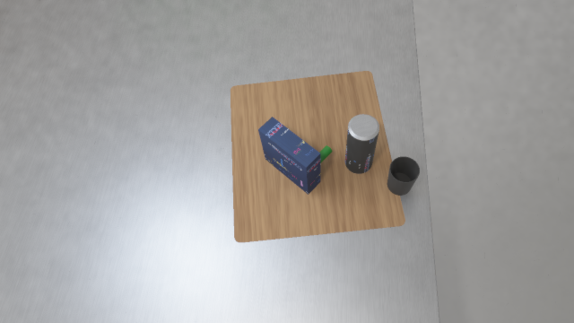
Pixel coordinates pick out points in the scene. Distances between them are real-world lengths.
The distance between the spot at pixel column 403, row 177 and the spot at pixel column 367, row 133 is 15 cm.
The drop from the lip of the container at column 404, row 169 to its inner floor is 6 cm.
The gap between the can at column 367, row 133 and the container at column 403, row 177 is 4 cm.
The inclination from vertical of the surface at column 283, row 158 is 0°.
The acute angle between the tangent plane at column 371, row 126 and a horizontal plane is 1°.
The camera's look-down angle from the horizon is 61°.
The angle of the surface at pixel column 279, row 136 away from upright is 90°.
